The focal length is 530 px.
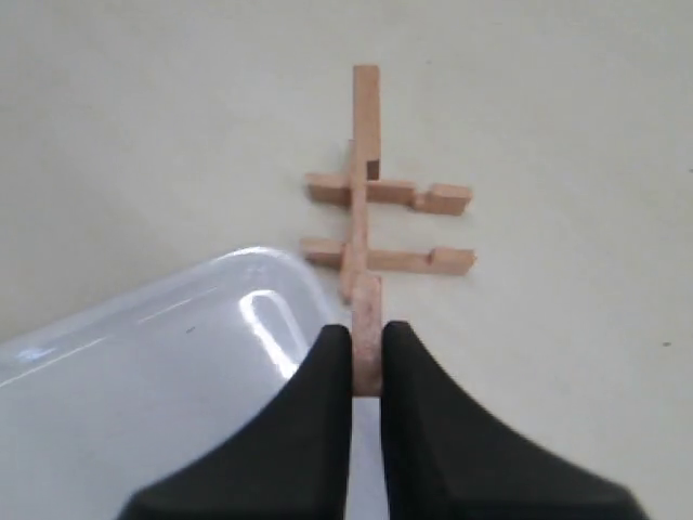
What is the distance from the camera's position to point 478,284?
0.806 feet

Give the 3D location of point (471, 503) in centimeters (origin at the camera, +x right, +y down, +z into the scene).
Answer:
(1.2, 2.6, 5.2)

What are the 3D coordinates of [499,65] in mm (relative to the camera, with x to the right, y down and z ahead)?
(82, -92, 286)

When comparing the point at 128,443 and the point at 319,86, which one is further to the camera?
the point at 319,86

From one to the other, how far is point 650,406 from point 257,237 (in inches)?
7.45

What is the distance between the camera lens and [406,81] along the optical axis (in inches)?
11.05

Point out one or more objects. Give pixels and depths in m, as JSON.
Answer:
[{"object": "single stick", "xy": [366, 130], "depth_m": 0.132}]

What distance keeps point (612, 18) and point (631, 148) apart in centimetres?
8.3

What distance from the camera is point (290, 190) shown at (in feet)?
0.846

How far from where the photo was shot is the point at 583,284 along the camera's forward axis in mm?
248

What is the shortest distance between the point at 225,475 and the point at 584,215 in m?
0.239

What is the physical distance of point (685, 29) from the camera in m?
0.301

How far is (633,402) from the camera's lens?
9.23 inches

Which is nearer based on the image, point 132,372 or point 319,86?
point 132,372

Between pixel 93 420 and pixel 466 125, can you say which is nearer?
pixel 93 420

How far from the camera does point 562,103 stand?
27.9cm

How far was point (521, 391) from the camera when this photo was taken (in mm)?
233

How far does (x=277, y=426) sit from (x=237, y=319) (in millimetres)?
169
